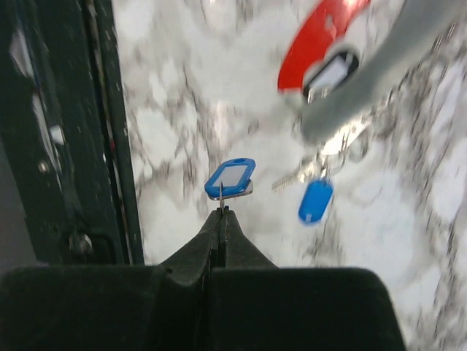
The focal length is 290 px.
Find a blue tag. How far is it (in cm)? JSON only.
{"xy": [318, 194], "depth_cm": 25.8}
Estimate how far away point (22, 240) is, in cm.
36.3
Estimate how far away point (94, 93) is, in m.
0.27
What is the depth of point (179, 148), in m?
0.27
